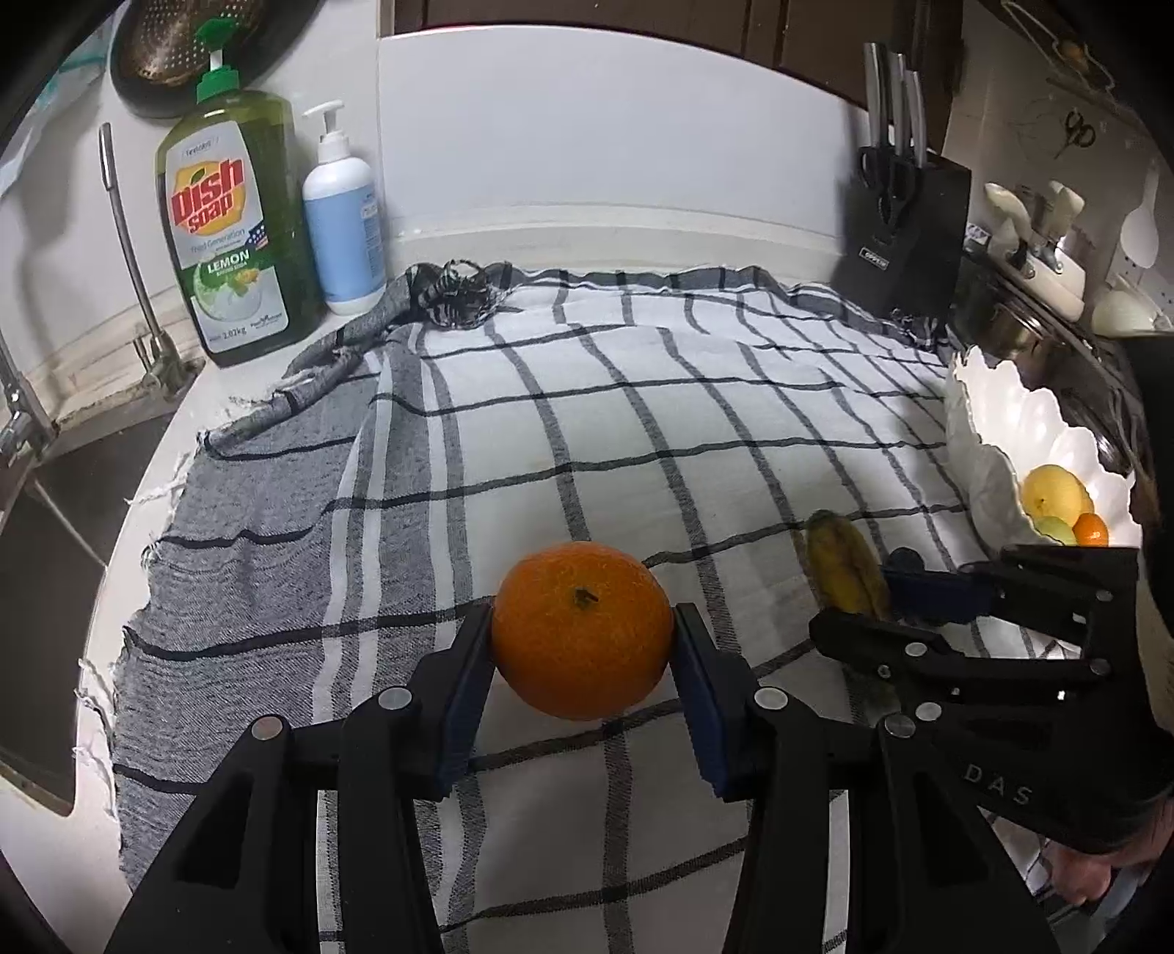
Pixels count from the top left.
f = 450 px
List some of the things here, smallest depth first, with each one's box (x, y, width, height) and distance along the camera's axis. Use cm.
1. checkered cloth: [115, 265, 869, 689]; 18.2 cm
2. black knife block: [831, 156, 140, 165]; 34.9 cm

